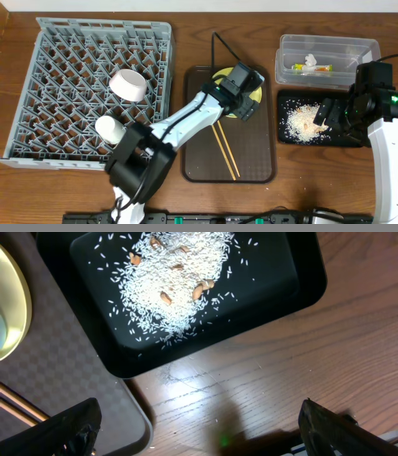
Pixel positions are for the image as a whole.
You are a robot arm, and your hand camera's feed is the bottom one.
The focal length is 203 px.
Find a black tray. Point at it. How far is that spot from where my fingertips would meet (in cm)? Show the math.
Where the fingertips would meet: at (196, 417), depth: about 9.5 cm
Black tray: at (292, 288), depth: about 25.7 cm
Forward = object depth - fingertip depth = 25.7 - 9.5 = 16.2 cm
Right of the fingertips: about 12.3 cm
Down from the fingertips: about -10.5 cm
Distance = sqrt(forward^2 + right^2 + down^2) = sqrt(16.2^2 + 12.3^2 + (-10.5)^2) = 22.9 cm
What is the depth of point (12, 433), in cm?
31.5
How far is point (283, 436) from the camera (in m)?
0.322
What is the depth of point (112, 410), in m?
0.306
